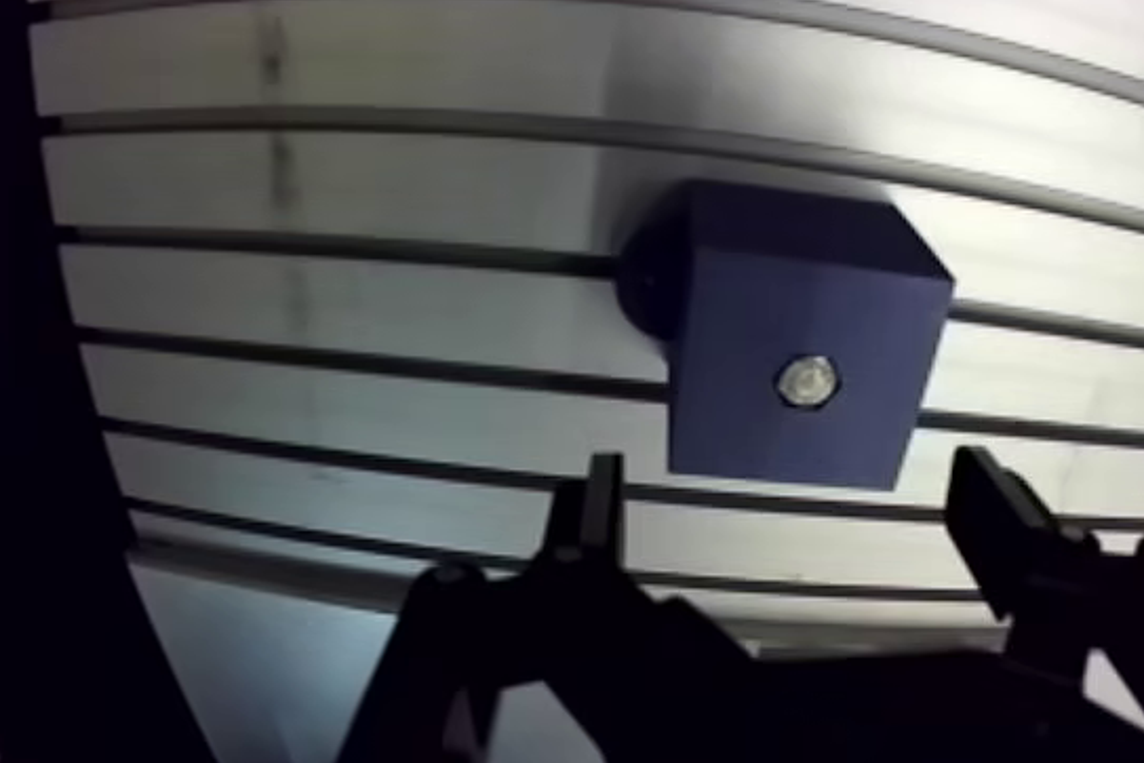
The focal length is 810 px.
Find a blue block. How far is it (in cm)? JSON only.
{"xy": [782, 300], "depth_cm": 22.0}
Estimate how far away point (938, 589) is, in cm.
37.6
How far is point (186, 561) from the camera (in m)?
0.370
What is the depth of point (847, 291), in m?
0.218
